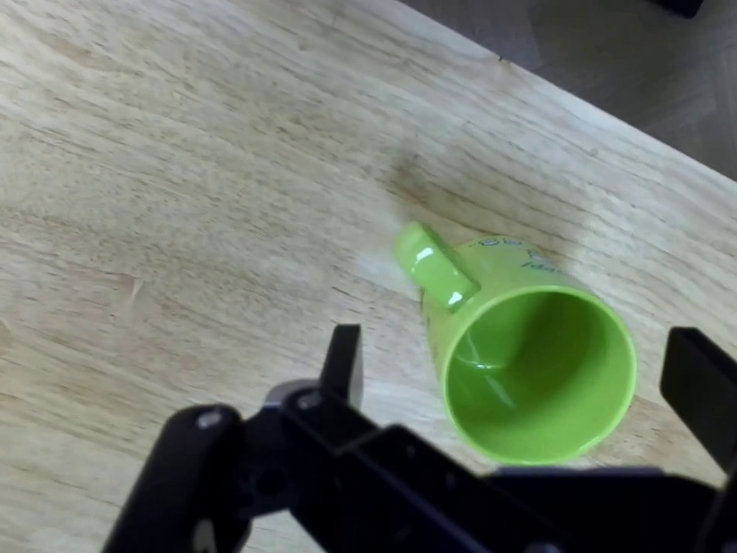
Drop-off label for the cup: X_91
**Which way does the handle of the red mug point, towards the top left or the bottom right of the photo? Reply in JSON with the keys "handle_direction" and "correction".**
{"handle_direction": "top left", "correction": "The mug is green, not red."}

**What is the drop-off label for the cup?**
The drop-off label for the cup is X_91.

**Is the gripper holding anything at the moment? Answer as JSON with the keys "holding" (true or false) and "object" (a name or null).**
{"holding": false, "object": null}

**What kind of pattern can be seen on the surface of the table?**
The table has a light wood grain with fine darker streaks running across it.

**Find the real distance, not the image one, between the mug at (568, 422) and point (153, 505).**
21.6cm

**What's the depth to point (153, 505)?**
8.8cm

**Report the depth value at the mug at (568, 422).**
25.9cm

